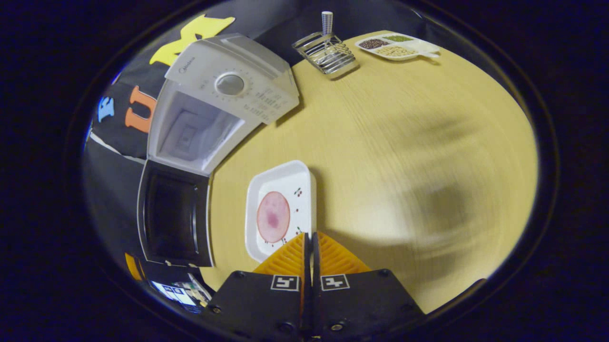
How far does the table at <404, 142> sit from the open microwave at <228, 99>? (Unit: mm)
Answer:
256
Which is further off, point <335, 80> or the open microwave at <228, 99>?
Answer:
point <335, 80>
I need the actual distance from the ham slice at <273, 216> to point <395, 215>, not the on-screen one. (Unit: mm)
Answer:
160
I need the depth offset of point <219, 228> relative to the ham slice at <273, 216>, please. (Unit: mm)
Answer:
137
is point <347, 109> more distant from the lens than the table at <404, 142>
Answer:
Yes
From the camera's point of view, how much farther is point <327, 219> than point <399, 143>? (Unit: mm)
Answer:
30
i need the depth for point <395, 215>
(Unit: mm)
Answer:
127
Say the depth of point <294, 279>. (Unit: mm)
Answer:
63
